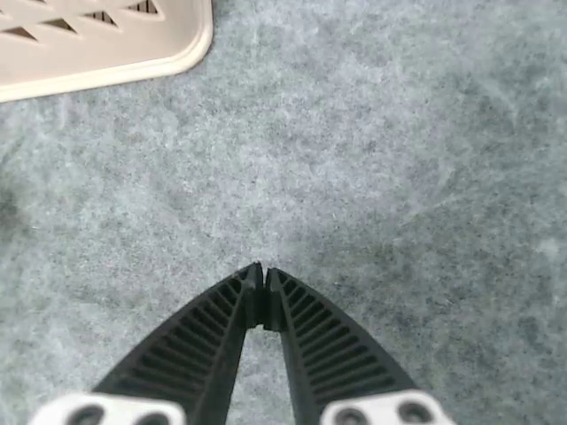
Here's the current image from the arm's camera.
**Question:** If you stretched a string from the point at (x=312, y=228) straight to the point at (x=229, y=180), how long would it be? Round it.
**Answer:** approximately 4 cm

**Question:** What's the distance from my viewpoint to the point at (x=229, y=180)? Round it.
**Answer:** approximately 16 cm

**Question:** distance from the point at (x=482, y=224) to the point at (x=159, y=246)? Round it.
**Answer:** approximately 12 cm

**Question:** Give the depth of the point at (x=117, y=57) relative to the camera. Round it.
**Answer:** approximately 16 cm

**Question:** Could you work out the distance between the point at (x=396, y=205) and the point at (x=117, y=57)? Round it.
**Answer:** approximately 12 cm

